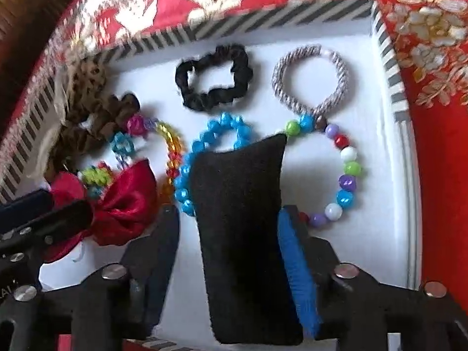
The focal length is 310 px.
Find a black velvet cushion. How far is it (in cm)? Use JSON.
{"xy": [236, 190], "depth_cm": 14.7}
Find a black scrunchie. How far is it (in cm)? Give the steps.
Position in the image: (195, 101)
Endpoints: (180, 91), (248, 64)
Span in pixels = sqrt((248 - 180)^2 + (91 - 64)^2) = 73 px
Physical span ≈ 5.7 cm
Distance = focal length * physical span / span in pixels = 310 * 5.7 / 73 = 24.2 cm
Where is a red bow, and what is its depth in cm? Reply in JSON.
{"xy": [123, 213], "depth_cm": 18.4}
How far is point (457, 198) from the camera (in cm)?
13.2
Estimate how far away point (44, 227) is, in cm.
13.9
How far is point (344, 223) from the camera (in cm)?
15.3
